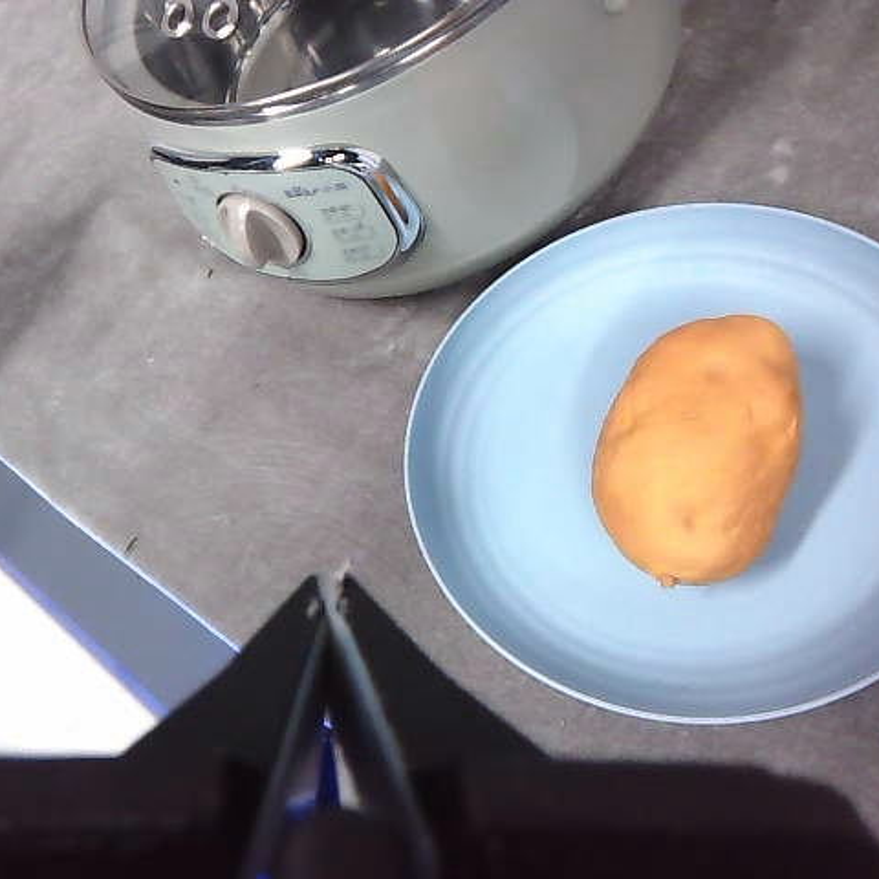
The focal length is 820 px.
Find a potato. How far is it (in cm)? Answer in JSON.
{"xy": [700, 438], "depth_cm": 25.9}
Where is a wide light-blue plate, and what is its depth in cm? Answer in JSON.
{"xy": [773, 641], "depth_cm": 27.7}
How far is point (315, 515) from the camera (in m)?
0.38
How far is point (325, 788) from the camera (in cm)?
12.5
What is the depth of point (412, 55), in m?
0.28
